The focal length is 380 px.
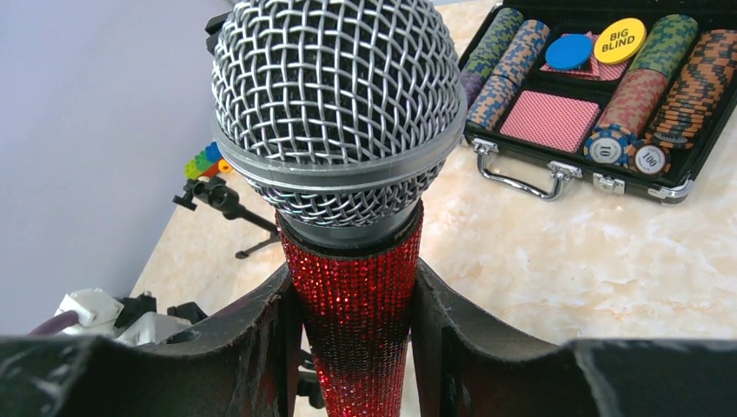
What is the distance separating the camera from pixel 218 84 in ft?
0.22

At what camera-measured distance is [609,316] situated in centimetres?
34.5

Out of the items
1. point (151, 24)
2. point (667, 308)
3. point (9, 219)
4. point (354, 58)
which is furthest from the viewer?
point (151, 24)

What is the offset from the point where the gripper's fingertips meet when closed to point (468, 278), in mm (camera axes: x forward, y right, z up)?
(278, 118, -56)

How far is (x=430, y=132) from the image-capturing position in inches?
2.65

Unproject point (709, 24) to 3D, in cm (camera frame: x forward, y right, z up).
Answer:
(36.9, 33.8, 18.5)

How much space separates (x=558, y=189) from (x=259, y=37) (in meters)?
0.40

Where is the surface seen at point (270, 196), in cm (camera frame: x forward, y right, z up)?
(7.2, -1.9, 0.3)

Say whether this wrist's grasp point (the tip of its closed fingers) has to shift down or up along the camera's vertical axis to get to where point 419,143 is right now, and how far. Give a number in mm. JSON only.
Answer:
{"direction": "up", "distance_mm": 32}

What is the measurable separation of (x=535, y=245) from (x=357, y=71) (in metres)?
0.40

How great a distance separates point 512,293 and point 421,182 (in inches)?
14.34

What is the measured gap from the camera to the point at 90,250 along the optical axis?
0.75m

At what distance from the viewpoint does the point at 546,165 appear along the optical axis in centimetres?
41.4

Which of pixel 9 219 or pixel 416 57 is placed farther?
pixel 9 219

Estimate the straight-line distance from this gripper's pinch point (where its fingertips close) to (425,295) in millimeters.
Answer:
50

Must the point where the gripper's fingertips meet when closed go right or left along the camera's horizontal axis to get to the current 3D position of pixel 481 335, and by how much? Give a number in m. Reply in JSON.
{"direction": "right", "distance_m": 0.026}

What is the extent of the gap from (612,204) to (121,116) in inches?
33.77

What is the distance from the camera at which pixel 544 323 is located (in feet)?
1.21

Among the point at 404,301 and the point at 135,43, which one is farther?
the point at 135,43

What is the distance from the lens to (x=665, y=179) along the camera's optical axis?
331 mm

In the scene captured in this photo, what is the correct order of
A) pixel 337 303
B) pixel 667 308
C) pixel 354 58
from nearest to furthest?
pixel 354 58 < pixel 337 303 < pixel 667 308

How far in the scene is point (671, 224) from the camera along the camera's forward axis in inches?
13.71

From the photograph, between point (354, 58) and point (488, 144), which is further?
point (488, 144)

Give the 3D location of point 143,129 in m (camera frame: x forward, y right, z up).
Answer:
(0.789, -0.476, 0.172)

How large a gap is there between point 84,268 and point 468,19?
0.86 meters

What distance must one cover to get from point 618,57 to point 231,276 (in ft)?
2.04

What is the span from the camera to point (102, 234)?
30.16 inches
